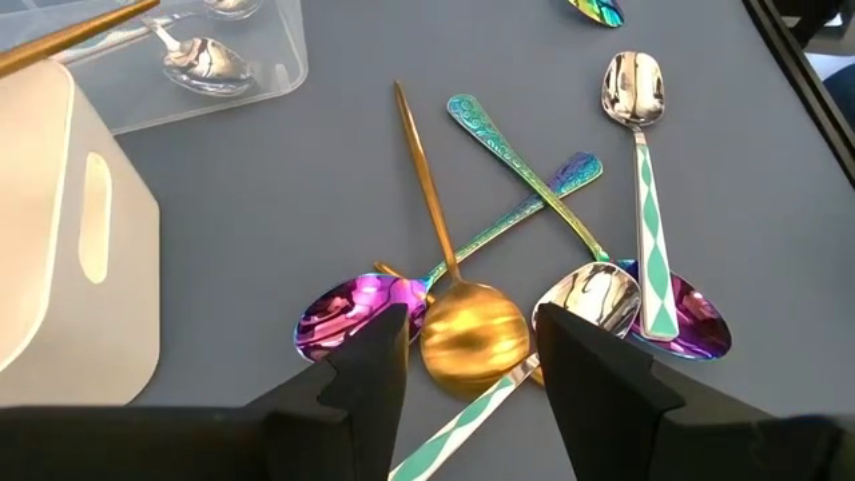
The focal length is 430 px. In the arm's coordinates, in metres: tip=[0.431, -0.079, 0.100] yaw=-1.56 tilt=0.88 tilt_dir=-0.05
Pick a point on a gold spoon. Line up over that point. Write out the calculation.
Gold spoon: pixel (473, 338)
Where the gripper would land: (439, 399)
Gap right in the picture ≈ 0.014 m
Gap up in the picture ≈ 0.024 m
Picture right, in the arm's axes = (cos(yaw), sin(yaw)) = (cos(-1.56), sin(-1.56)) = (0.011, -1.000)
Picture up, in the arm's axes = (-sin(yaw), cos(yaw)) = (1.000, 0.011)
Move = gap right × picture right + gap up × picture up = 0.014 × (0.011, -1.000) + 0.024 × (1.000, 0.011) = (0.024, -0.014) m
Target = tip + move = (0.431, -0.079) + (0.024, -0.014) = (0.455, -0.093) m
Distance to move = √(0.024² + (-0.014)²) = 0.028 m
Lined up before moving (within 0.02 m)? 0.028 ≥ 0.02, so no
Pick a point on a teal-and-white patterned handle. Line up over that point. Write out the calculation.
Teal-and-white patterned handle: pixel (660, 328)
Where the gripper would land: (439, 399)
Gap right in the picture ≈ 0.102 m
Gap up in the picture ≈ 0.029 m
Picture right, in the arm's axes = (cos(yaw), sin(yaw)) = (cos(-1.56), sin(-1.56)) = (0.011, -1.000)
Picture up, in the arm's axes = (-sin(yaw), cos(yaw)) = (1.000, 0.011)
Move = gap right × picture right + gap up × picture up = 0.102 × (0.011, -1.000) + 0.029 × (1.000, 0.011) = (0.030, -0.102) m
Target = tip + move = (0.431, -0.079) + (0.030, -0.102) = (0.461, -0.181) m
Distance to move = √(0.030² + (-0.102)²) = 0.106 m
Lined up before moving (within 0.02 m)? 0.106 ≥ 0.02, so no
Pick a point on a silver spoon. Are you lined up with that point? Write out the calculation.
Silver spoon: pixel (203, 66)
Where the gripper would land: (439, 399)
Gap right in the picture ≈ -0.142 m
Gap up in the picture ≈ 0.184 m
Picture right, in the arm's axes = (cos(yaw), sin(yaw)) = (cos(-1.56), sin(-1.56)) = (0.011, -1.000)
Picture up, in the arm's axes = (-sin(yaw), cos(yaw)) = (1.000, 0.011)
Move = gap right × picture right + gap up × picture up = -0.142 × (0.011, -1.000) + 0.184 × (1.000, 0.011) = (0.182, 0.144) m
Target = tip + move = (0.431, -0.079) + (0.182, 0.144) = (0.613, 0.065) m
Distance to move = √(0.182² + 0.144²) = 0.232 m
Lined up (within 0.02 m)? 0.232 ≥ 0.02, so no
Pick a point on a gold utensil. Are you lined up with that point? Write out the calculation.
Gold utensil: pixel (34, 48)
Where the gripper would land: (439, 399)
Gap right in the picture ≈ -0.170 m
Gap up in the picture ≈ 0.117 m
Picture right, in the arm's axes = (cos(yaw), sin(yaw)) = (cos(-1.56), sin(-1.56)) = (0.011, -1.000)
Picture up, in the arm's axes = (-sin(yaw), cos(yaw)) = (1.000, 0.011)
Move = gap right × picture right + gap up × picture up = -0.170 × (0.011, -1.000) + 0.117 × (1.000, 0.011) = (0.115, 0.171) m
Target = tip + move = (0.431, -0.079) + (0.115, 0.171) = (0.546, 0.092) m
Distance to move = √(0.115² + 0.171²) = 0.206 m
Lined up (within 0.02 m)? 0.206 ≥ 0.02, so no
